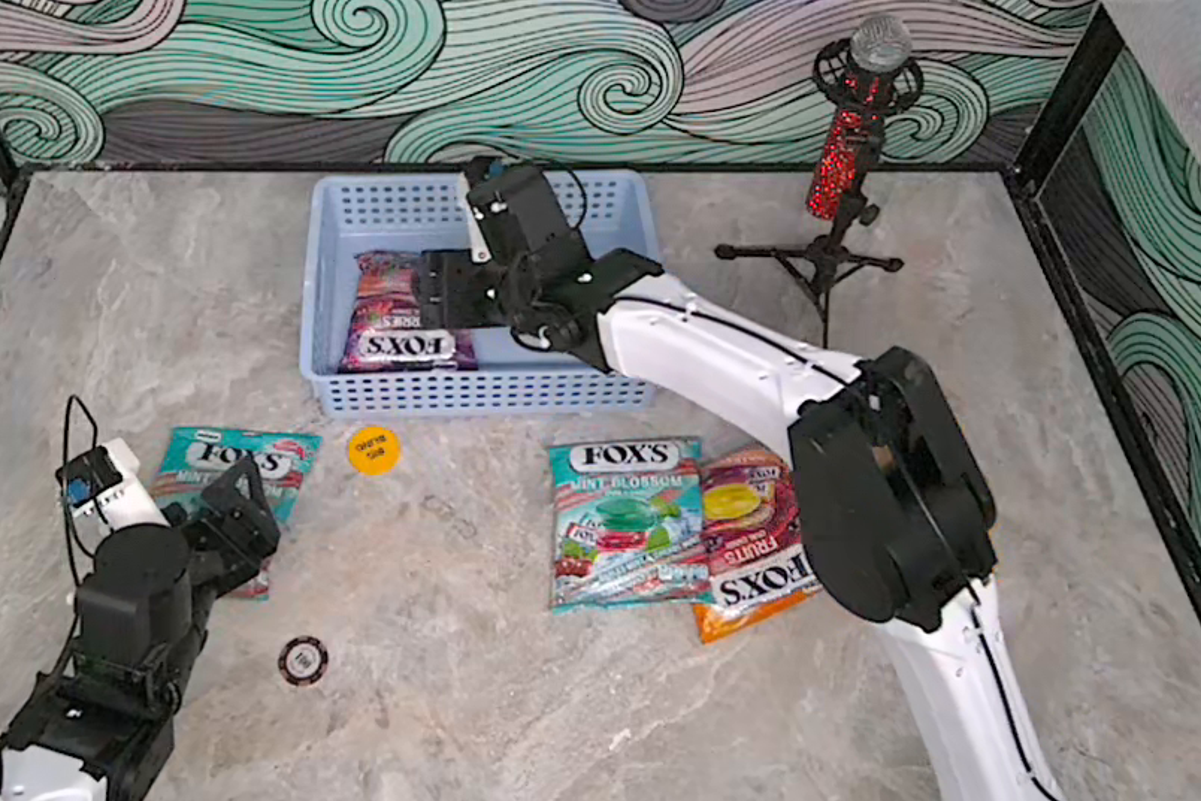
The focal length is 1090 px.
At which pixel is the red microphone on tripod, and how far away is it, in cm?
(862, 79), 97.7 cm
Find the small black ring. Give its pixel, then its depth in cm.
(302, 661), 87.8 cm
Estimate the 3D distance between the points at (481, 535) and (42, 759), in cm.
42.9
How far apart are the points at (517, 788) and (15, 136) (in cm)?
88.1
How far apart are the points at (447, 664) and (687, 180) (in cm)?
60.8
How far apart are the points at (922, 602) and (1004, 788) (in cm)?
13.9
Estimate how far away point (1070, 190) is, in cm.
121.9
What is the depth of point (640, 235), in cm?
106.8
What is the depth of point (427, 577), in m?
0.93
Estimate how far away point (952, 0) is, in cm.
112.3
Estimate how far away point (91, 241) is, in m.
1.17
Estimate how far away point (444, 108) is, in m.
1.21
